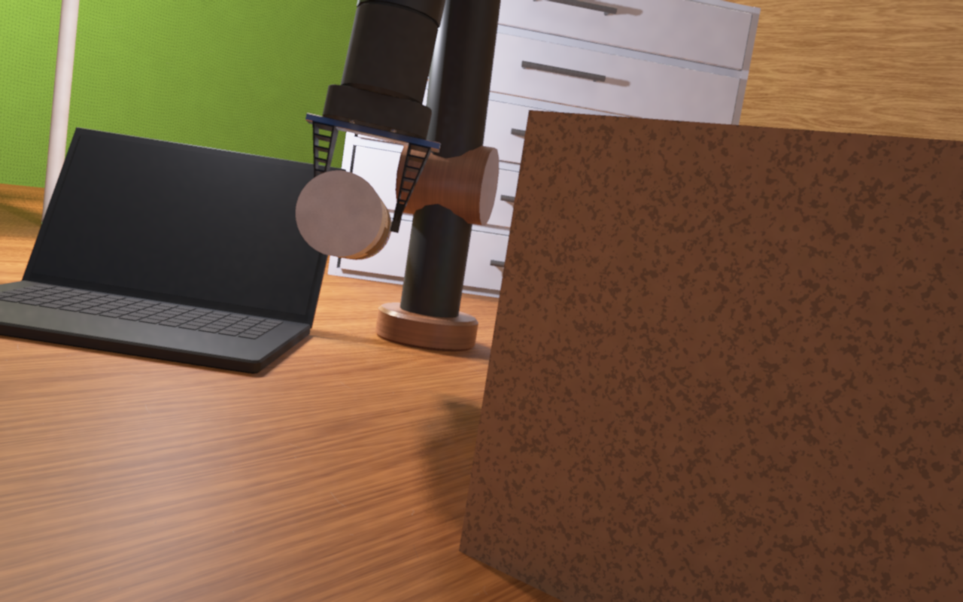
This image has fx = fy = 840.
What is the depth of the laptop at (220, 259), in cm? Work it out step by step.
True size ≈ 32.0 cm
Endpoints: (39, 231), (323, 275)
Size in pixels = √((323 − 39)² + (275 − 231)²) = 287 px
Depth = focal length × true size ÷ size in pixels = 840 × 32.0 ÷ 287 = 93.7 cm
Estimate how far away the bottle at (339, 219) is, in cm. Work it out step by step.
True size ≈ 5.9 cm
Endpoints: (307, 241), (377, 194)
Size in pixels = √((377 − 307)² + (241 − 194)²) = 84 px
Depth = focal length × true size ÷ size in pixels = 840 × 5.9 ÷ 84 = 59.0 cm
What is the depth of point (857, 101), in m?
2.808
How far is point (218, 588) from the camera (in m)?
0.347
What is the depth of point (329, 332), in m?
0.949
